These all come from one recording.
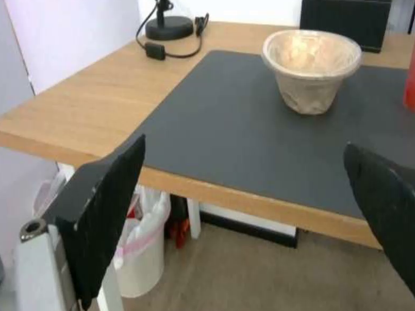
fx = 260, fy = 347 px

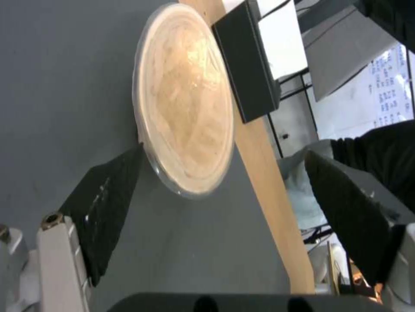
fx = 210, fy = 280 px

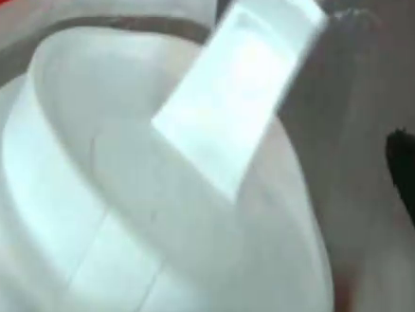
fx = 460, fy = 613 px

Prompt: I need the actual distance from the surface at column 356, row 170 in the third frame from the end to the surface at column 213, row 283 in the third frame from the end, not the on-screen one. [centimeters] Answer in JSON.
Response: {"answer_cm": 105.8}

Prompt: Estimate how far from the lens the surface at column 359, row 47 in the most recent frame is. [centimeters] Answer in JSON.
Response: {"answer_cm": 29.7}

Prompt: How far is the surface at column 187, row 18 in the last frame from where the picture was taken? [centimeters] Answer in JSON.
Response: {"answer_cm": 27.8}

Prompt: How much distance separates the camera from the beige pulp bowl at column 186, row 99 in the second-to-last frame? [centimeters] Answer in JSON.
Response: {"answer_cm": 29.4}

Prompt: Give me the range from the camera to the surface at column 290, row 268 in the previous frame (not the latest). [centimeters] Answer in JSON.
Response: {"answer_cm": 65.3}

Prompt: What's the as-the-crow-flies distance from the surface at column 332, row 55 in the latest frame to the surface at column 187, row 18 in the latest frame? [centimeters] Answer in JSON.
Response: {"answer_cm": 9.6}

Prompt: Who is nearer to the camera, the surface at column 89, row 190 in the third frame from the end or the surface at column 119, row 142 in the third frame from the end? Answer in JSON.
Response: {"answer": "surface at column 89, row 190 in the third frame from the end"}

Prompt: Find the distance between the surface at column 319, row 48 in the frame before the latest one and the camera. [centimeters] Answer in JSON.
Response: {"answer_cm": 161.7}

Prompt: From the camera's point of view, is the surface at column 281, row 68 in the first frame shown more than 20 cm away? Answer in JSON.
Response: {"answer": true}

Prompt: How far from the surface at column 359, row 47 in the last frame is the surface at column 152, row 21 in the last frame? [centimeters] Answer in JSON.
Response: {"answer_cm": 13.1}

